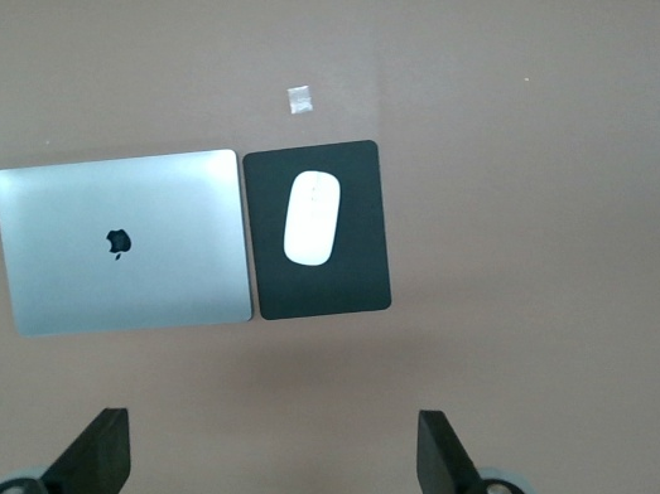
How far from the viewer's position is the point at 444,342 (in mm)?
614

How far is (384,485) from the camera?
2.106 ft

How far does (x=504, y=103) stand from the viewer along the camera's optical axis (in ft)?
1.877

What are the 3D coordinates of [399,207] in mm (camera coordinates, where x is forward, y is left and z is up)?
(589, -82, 48)

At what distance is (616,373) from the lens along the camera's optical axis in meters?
0.622

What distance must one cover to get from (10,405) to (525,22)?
2.608 ft

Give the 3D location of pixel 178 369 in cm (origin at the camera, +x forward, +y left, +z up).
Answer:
(61.6, 19.3, -15.7)

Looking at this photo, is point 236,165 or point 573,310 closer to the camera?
point 236,165

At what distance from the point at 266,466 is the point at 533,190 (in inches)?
18.94

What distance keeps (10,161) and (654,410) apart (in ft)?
2.805

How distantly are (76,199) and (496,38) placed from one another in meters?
0.530

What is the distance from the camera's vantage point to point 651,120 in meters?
0.577

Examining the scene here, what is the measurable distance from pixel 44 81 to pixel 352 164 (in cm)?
38.2

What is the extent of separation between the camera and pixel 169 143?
574 millimetres

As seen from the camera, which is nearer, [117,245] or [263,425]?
[117,245]

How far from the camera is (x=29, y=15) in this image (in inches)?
21.65

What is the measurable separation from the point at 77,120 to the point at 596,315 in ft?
2.207

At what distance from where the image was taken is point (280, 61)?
1.843 ft

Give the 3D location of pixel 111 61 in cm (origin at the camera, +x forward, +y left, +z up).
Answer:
(55.9, 25.8, 22.0)

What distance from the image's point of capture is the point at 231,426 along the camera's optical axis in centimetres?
62.8

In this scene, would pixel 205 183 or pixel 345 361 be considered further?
pixel 345 361
